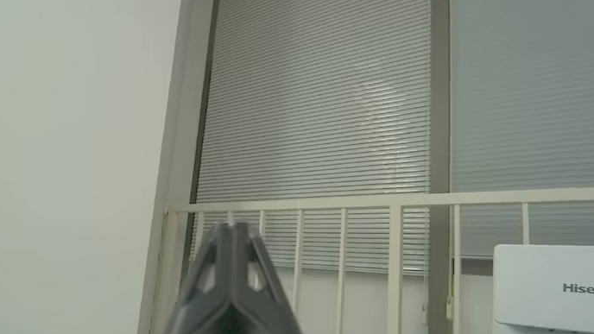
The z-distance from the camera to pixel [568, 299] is 502 mm.
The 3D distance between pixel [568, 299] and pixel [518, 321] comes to 61 mm.
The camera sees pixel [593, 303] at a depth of 488 mm.
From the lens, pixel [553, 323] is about 500 mm away.
